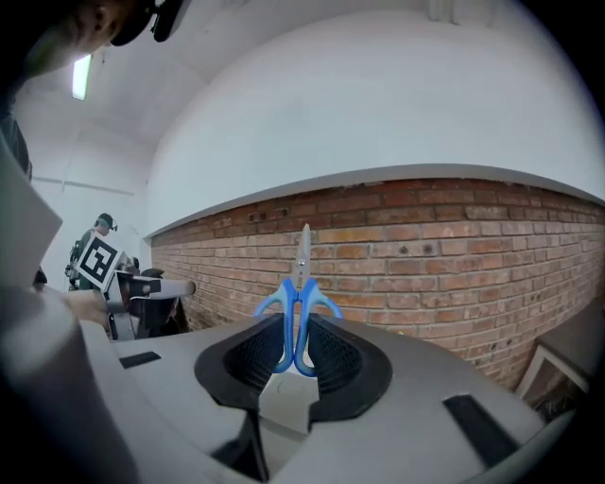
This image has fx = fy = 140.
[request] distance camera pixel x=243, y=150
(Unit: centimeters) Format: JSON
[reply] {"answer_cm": 54.3}
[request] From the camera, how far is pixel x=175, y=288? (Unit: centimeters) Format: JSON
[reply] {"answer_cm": 18.3}
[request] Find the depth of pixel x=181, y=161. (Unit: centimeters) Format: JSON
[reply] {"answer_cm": 89.0}
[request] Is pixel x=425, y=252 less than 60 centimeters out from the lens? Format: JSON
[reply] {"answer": true}
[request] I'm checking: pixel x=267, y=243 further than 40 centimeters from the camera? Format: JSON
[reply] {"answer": true}
